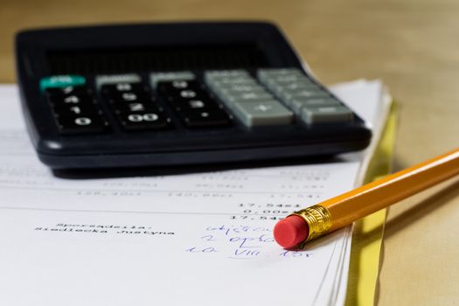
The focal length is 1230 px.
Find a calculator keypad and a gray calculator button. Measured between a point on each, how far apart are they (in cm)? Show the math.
Calculator keypad: pixel (192, 100), depth: about 36.0 cm
Gray calculator button: pixel (262, 114), depth: about 34.8 cm
Gap across the image: about 2.1 cm
Depth gap = 36.0 - 34.8 = 1.2 cm
Total distance = sqrt(gap across the image^2 + depth gap^2) = sqrt(2.1^2 + 1.2^2) = 2.4 cm
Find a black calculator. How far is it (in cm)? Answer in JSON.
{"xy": [176, 95], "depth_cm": 36.2}
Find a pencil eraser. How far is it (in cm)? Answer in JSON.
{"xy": [291, 231], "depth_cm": 28.5}
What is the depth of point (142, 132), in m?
0.34
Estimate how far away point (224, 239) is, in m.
0.29
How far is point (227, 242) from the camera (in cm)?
29.3
